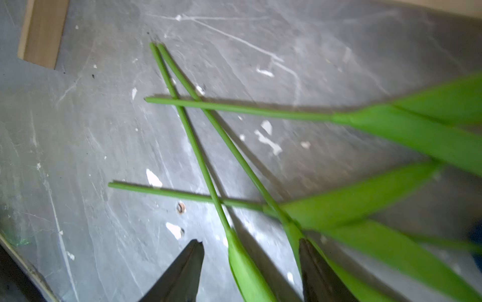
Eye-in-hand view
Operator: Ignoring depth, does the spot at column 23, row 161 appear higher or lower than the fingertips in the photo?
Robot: higher
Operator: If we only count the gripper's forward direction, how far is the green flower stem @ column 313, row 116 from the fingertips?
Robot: ~5.6 cm
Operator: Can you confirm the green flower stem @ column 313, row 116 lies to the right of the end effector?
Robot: yes
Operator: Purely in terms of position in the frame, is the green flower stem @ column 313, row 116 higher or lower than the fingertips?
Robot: higher
